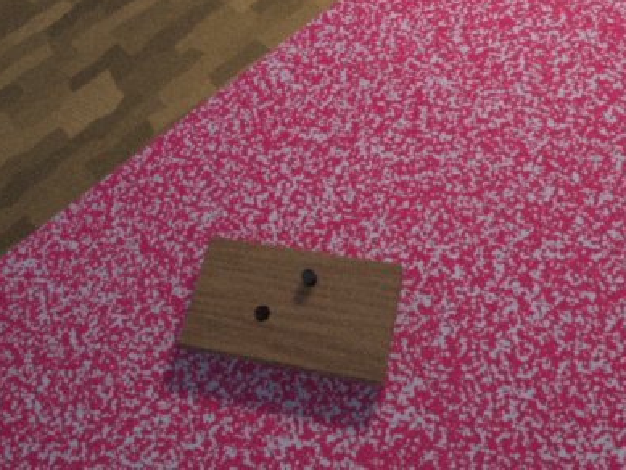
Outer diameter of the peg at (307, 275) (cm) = 0.8
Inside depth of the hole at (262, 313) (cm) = 1.6
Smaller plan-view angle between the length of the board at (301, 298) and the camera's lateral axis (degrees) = 13
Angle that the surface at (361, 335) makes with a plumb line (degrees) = 90
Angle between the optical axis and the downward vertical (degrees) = 24
